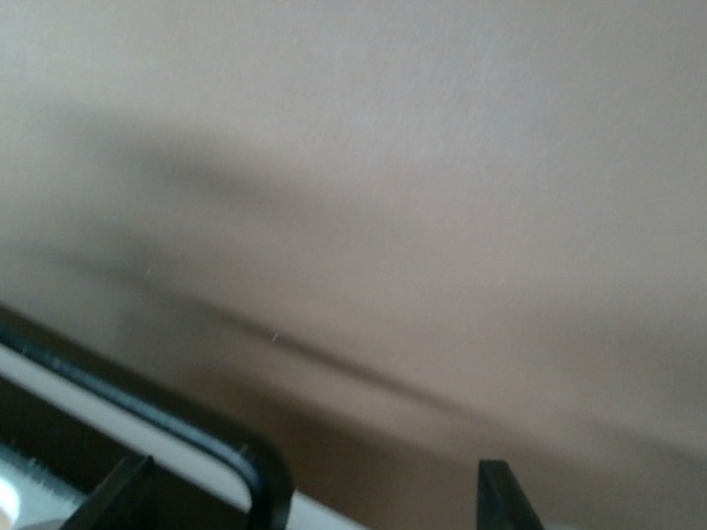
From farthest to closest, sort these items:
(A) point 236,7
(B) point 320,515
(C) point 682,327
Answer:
(A) point 236,7, (C) point 682,327, (B) point 320,515

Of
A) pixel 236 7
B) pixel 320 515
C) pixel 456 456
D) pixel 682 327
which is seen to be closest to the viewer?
pixel 320 515

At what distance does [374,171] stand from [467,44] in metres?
0.07

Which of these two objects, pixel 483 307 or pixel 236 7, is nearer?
pixel 483 307

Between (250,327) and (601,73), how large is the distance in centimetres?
22.2

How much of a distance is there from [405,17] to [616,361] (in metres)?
0.19

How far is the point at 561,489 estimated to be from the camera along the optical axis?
0.26 m

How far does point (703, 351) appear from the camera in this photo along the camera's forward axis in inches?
9.25

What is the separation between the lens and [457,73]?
0.26 metres

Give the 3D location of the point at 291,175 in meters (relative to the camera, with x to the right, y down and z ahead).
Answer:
(-0.034, -0.049, 0.301)

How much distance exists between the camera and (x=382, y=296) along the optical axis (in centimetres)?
28.8

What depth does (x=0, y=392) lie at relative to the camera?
18.5 cm

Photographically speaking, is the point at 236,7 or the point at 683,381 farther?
the point at 236,7

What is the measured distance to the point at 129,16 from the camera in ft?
1.09

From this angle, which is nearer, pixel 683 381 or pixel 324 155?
pixel 683 381

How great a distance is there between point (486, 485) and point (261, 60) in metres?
0.25

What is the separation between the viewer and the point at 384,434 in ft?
0.97

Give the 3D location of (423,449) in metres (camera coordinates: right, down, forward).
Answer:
(0.037, 0.097, 0.287)

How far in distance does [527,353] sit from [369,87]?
0.503ft

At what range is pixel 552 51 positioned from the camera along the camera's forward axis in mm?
246

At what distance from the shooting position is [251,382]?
323 mm

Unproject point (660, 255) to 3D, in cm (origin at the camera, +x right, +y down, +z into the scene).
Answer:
(13.4, -0.4, 23.8)

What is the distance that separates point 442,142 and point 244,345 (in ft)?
0.53
